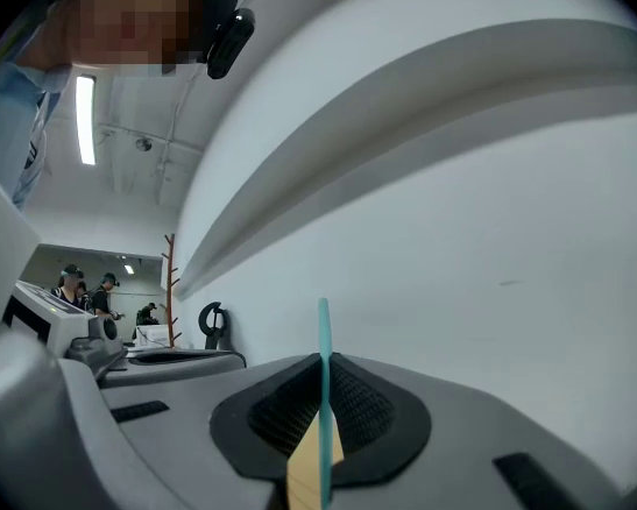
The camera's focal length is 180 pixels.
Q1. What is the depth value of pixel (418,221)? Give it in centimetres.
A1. 32 cm

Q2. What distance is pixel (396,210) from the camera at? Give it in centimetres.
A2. 36 cm

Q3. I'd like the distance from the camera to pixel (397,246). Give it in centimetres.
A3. 35 cm

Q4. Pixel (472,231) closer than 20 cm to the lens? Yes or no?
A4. no

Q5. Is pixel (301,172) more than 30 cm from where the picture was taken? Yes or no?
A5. yes

